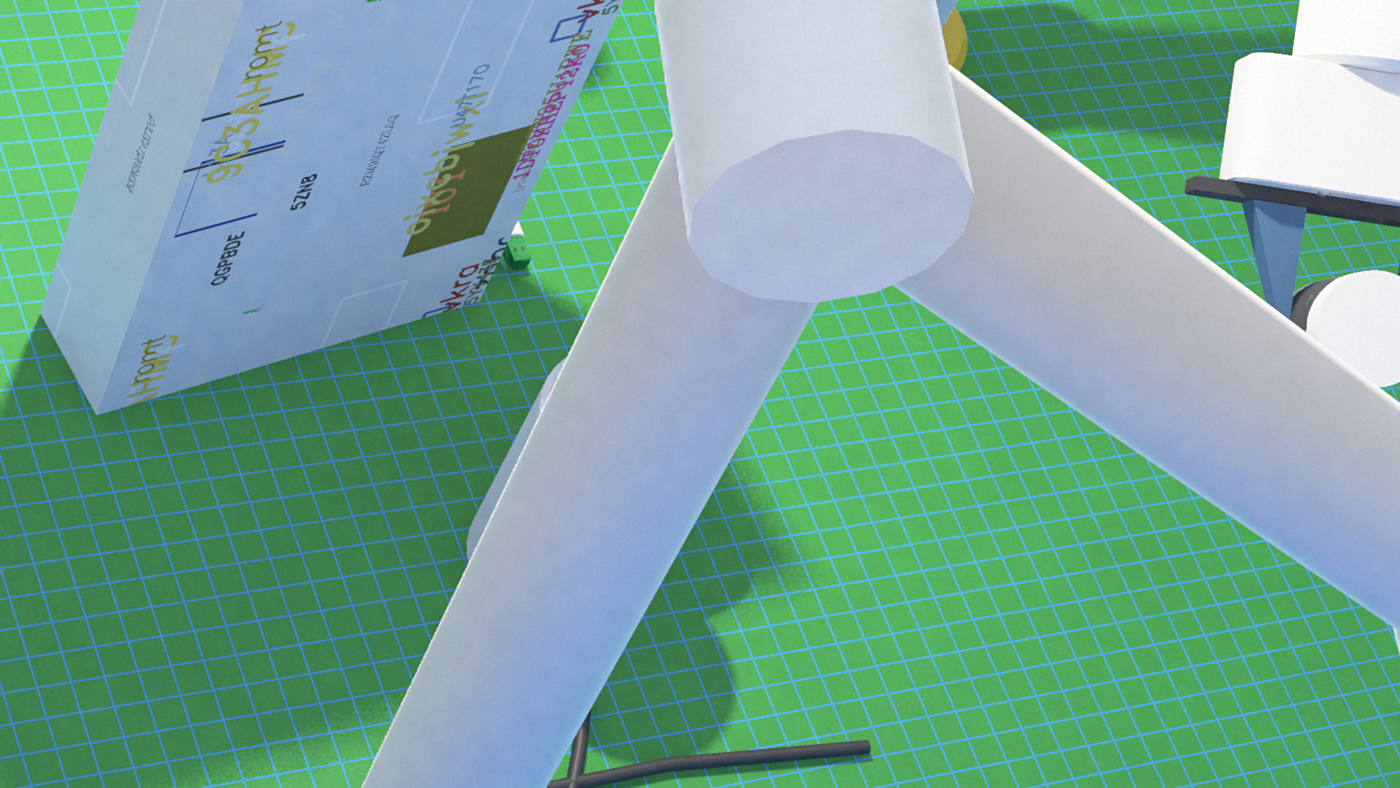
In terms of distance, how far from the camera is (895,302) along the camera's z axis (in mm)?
1584

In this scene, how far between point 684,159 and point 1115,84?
92.7 centimetres

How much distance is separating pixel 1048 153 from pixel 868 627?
65.2 centimetres

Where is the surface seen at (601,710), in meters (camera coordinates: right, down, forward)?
(-0.038, 0.123, 1.415)

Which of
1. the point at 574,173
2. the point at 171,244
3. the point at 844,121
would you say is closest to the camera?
the point at 844,121

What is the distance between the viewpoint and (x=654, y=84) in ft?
5.281

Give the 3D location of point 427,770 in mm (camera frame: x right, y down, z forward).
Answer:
(-77, 106, 1032)

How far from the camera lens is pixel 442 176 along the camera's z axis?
1.399 meters

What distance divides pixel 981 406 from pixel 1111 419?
0.679 meters

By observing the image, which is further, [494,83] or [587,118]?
[587,118]

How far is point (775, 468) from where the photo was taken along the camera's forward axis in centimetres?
151.0

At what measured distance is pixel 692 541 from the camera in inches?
58.07

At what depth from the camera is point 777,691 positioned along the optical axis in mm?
1447

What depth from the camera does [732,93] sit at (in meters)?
0.792

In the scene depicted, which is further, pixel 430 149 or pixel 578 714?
pixel 430 149

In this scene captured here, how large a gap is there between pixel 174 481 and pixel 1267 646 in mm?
468

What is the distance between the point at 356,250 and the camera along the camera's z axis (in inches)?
55.62
